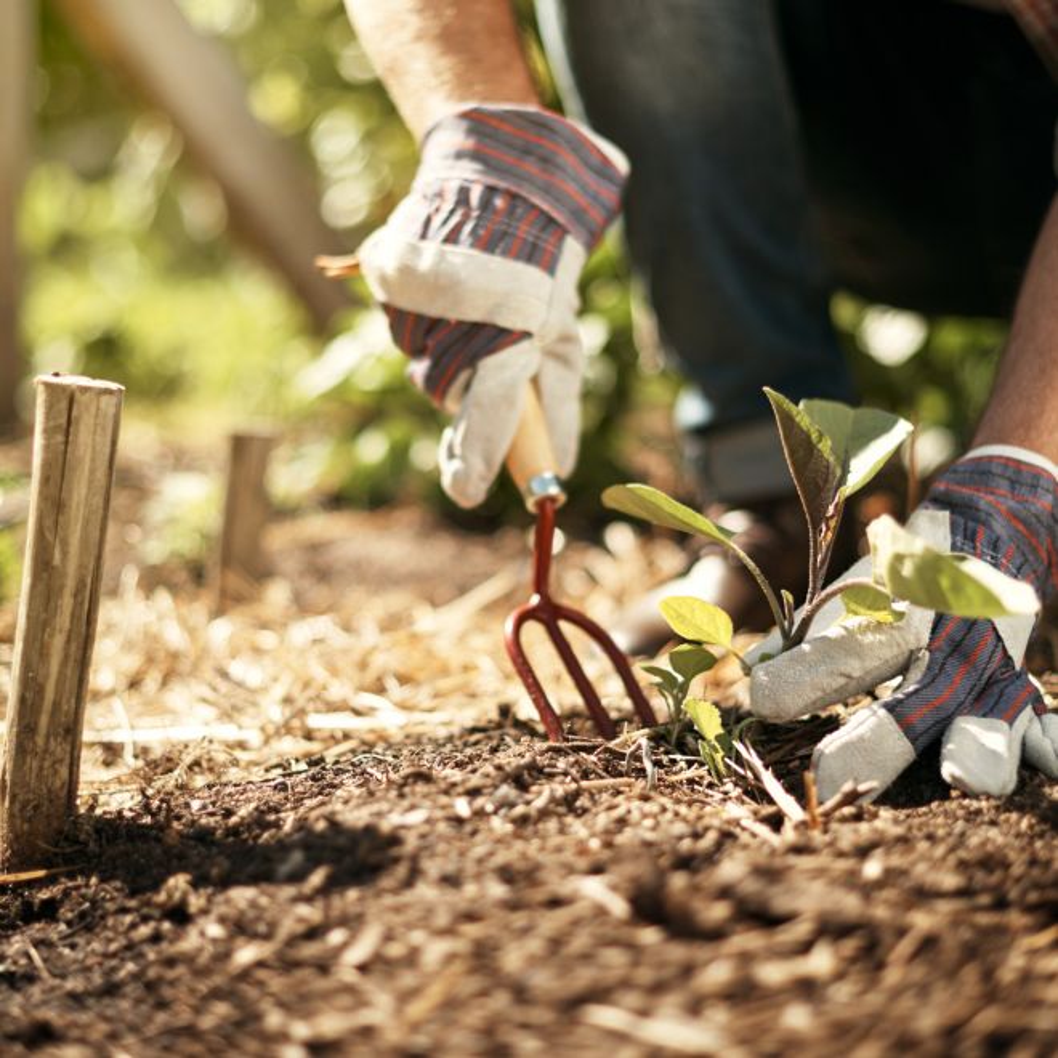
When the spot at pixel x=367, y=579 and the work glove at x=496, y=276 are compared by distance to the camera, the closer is the work glove at x=496, y=276.
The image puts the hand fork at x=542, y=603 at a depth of 1.142 metres.
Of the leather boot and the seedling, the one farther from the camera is the leather boot.
